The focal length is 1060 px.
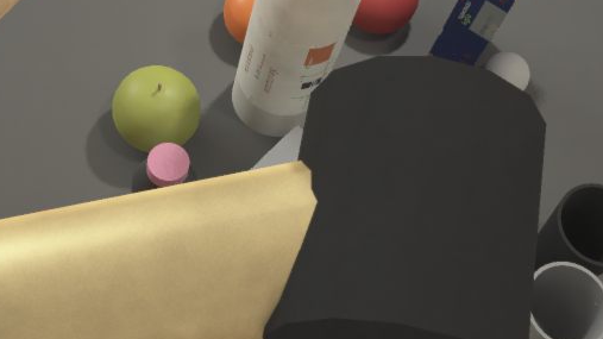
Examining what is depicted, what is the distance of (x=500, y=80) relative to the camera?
1.273ft

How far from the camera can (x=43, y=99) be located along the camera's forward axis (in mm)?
899

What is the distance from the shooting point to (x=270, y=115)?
0.89 metres

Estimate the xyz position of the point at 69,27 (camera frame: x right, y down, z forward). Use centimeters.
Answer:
(-20.5, -12.5, 93.3)

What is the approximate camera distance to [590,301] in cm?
81.7

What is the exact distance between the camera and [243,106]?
906mm

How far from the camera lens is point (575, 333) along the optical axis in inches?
33.29

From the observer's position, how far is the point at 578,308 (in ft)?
2.74

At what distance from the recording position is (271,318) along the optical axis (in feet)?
1.23

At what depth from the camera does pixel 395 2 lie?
937 mm
